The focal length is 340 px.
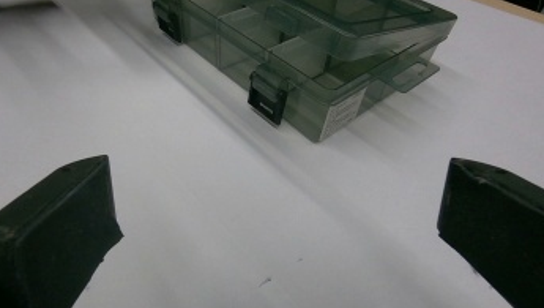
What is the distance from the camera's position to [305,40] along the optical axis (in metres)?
0.215

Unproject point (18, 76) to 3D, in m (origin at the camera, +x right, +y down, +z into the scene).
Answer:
(-0.177, -0.054, 0.224)

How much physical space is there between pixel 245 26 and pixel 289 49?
49 mm

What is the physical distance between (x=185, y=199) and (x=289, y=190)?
0.179ft

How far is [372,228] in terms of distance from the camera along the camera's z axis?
174 millimetres

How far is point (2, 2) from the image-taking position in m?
0.290

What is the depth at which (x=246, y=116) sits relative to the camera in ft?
0.723

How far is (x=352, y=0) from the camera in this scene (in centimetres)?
28.6

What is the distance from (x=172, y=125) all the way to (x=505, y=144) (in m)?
0.210

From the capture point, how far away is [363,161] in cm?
20.4

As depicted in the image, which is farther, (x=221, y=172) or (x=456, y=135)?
(x=456, y=135)

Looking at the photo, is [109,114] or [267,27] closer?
[109,114]

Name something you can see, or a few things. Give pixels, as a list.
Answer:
- box (300, 22)

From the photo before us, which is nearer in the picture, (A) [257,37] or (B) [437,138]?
(B) [437,138]

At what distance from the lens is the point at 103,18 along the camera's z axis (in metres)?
0.287

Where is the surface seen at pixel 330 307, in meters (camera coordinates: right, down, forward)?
(0.024, 0.064, 0.146)

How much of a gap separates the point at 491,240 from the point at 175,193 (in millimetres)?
136

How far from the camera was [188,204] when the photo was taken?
6.74 inches
